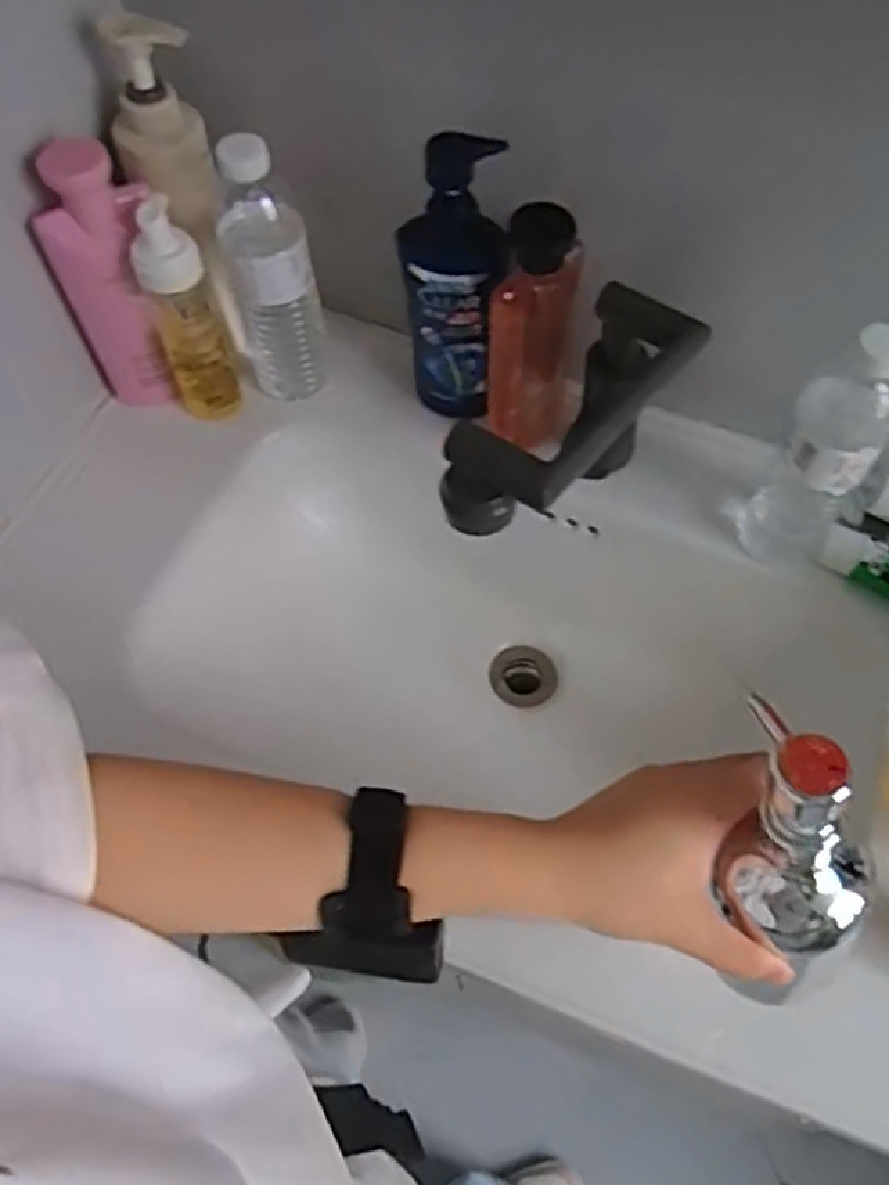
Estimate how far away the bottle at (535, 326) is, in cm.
70.1
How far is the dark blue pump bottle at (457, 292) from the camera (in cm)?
68.4
